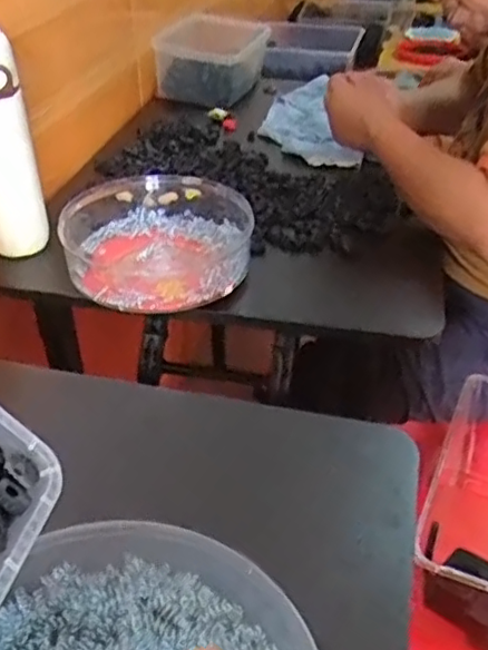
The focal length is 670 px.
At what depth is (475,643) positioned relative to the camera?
67.4 centimetres

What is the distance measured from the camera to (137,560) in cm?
42.1

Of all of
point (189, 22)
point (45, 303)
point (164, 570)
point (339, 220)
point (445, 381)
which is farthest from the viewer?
point (189, 22)

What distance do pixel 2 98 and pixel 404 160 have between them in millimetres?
454

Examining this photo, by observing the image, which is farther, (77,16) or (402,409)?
(77,16)

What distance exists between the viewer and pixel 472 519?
33.78 inches

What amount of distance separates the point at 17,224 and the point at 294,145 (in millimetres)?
462

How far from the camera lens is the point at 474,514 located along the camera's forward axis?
85.9 cm

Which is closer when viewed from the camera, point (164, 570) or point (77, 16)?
point (164, 570)

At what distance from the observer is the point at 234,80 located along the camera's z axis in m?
1.190

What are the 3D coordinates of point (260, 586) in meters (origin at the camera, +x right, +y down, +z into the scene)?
(0.010, 0.158, 0.399)

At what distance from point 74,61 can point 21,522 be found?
0.972m

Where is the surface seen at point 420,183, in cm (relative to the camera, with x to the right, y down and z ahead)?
(20.8, -16.7, 80.9)

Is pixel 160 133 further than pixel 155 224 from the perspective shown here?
Yes

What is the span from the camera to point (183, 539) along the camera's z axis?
1.376 ft

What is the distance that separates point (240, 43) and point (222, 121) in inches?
11.32

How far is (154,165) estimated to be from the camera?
36.60 inches

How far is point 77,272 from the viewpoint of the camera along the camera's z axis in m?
0.702

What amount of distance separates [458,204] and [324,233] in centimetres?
15.4

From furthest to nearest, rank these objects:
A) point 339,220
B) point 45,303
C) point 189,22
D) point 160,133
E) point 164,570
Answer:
point 189,22 → point 160,133 → point 339,220 → point 45,303 → point 164,570

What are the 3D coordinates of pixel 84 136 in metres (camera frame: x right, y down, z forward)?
(-0.282, -0.331, 1.202)

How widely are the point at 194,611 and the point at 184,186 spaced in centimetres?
54.9

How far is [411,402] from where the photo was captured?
0.970 m
